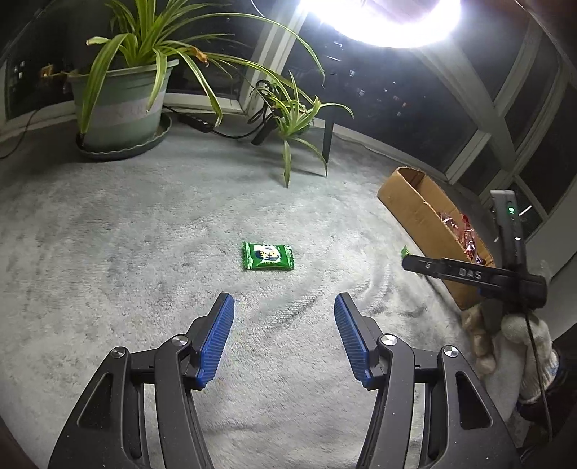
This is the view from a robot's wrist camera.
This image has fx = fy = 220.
**Question:** First claim: the smaller plant at 291,114 is closer to the camera than the potted plant at 119,105. Second claim: the potted plant at 119,105 is closer to the camera than the smaller plant at 291,114. Which should be rejected, the second claim or the first claim? Return JSON.
**Answer:** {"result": "the first claim"}

**Question:** Excluding the object nearer the left edge of the view, which one remains, the potted plant at 119,105 or the green candy at 257,256? Return JSON.
**Answer:** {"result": "the green candy"}

**Question:** Which way in the image should the green candy at 257,256 be dragged so it ends up nearer the potted plant at 119,105, left or right? Return JSON.
**Answer:** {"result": "left"}

**Question:** Would the potted plant at 119,105 need a longer hook than the smaller plant at 291,114 to pull it in to the camera? Return JSON.
**Answer:** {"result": "no"}

